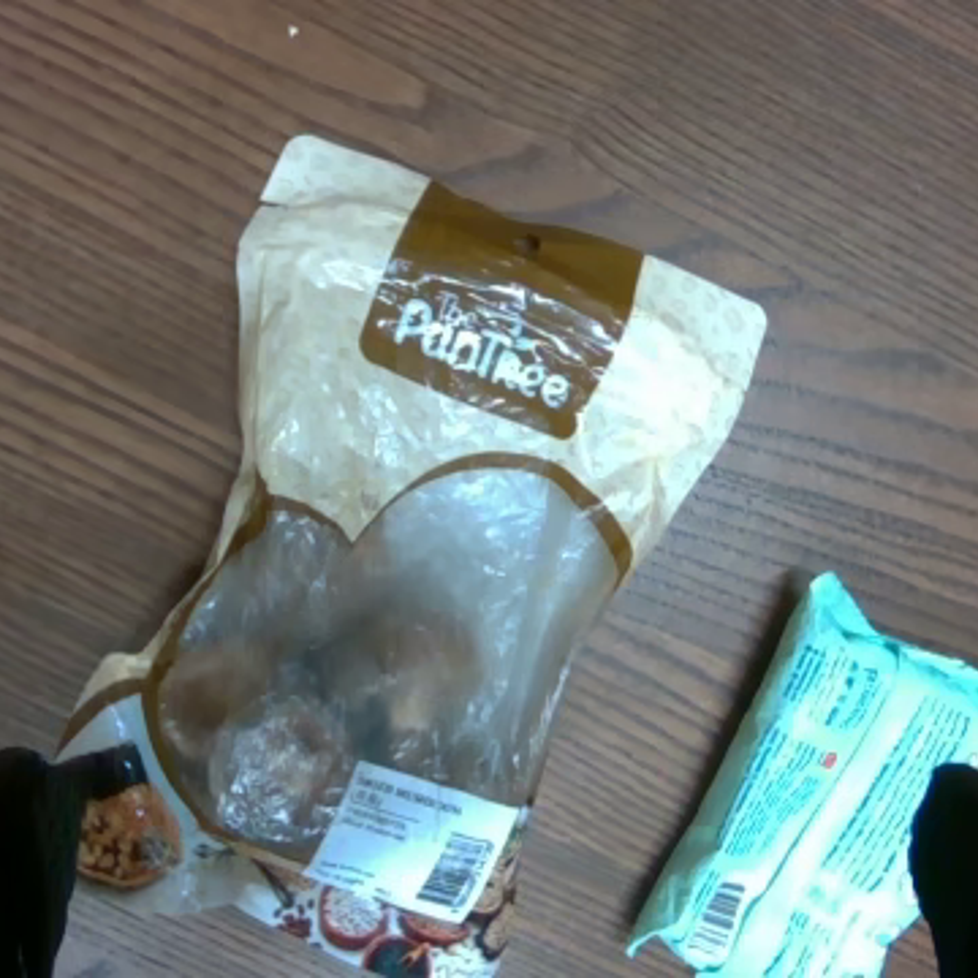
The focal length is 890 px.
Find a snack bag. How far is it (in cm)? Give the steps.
Location: (498, 368)
Endpoints: (277, 925), (525, 226)
Size in the image = √((525 − 277)² + (925 − 226)²) = 742 px
True size ≈ 20.8 cm
Distance = focal length × true size / size in the image = 890 × 20.8 / 742 = 24.9 cm
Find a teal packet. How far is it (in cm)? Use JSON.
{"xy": [783, 900], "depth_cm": 26.3}
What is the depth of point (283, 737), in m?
0.23
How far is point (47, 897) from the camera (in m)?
0.10
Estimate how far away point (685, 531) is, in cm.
27.8
